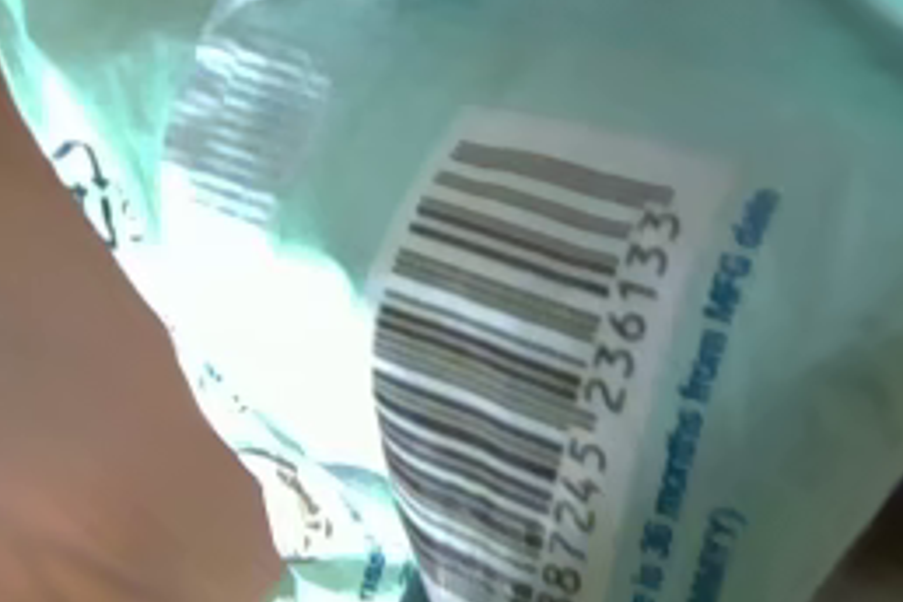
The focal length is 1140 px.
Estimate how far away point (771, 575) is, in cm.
6.3
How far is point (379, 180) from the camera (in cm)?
7.1
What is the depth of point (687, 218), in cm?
6.2
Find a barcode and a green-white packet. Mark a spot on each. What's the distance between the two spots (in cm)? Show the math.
Barcode: pixel (498, 306), depth ≈ 6.5 cm
Green-white packet: pixel (589, 190), depth ≈ 6.5 cm
Difference across the image ≈ 0.8 cm
Depth difference = 6.5 − 6.5 = 0.0 cm
Total distance = √(difference across the image² + depth difference²) = √(0.8² + 0.0²) = 0.8 cm
